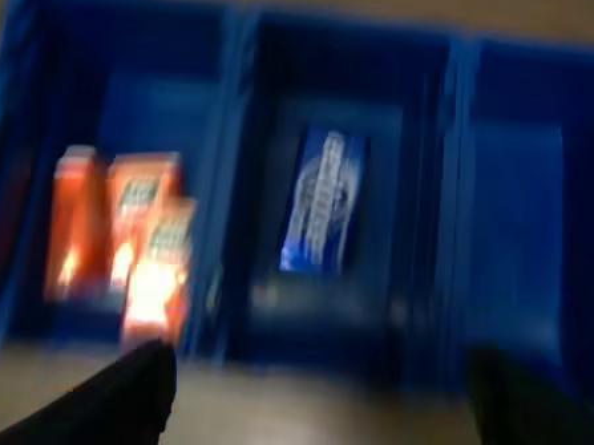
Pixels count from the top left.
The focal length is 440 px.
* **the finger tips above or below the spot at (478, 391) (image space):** above
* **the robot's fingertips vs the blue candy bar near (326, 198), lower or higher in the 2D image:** lower
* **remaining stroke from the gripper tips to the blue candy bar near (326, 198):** 0.137 meters
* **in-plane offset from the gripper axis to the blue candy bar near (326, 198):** left: 0.003 meters, down: 0.032 meters
